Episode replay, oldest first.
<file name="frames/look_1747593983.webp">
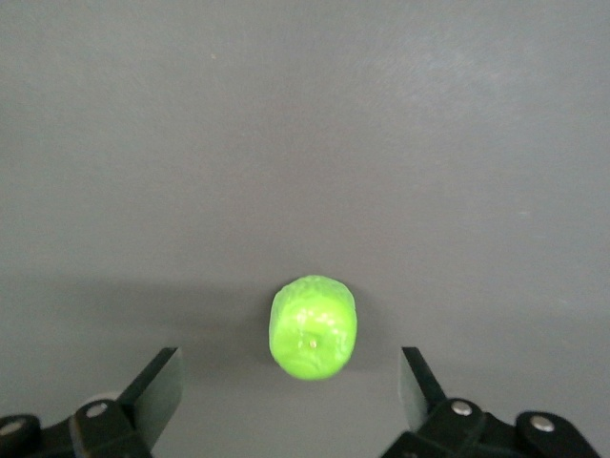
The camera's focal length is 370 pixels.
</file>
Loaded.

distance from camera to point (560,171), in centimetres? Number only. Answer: 31.1
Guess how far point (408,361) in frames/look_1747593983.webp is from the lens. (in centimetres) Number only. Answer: 13.3
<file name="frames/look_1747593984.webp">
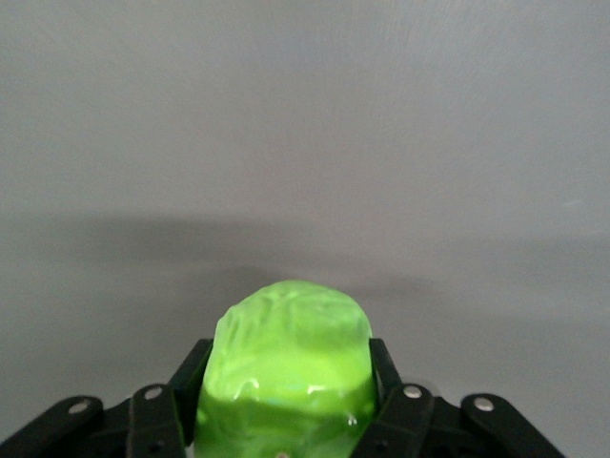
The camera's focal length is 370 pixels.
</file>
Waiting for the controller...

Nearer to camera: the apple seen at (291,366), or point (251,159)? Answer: apple seen at (291,366)
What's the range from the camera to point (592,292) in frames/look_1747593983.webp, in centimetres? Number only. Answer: 32.3
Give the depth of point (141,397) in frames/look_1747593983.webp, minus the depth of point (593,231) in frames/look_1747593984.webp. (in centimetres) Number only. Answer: -12.5
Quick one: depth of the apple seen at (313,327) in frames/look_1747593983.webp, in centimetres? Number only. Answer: 26.1
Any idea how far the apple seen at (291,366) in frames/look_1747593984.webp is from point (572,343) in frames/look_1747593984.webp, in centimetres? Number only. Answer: 24.6
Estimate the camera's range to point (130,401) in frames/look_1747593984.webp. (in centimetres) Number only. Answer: 11.1
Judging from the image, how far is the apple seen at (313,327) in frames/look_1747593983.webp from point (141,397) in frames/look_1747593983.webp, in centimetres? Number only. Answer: 15.6
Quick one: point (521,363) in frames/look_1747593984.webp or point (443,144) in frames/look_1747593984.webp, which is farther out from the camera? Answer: point (521,363) in frames/look_1747593984.webp
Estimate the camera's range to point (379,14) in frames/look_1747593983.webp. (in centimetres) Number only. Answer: 29.8
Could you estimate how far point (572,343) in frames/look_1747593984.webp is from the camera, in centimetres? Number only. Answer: 26.3
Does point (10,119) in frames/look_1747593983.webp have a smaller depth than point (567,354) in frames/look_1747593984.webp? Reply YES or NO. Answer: NO
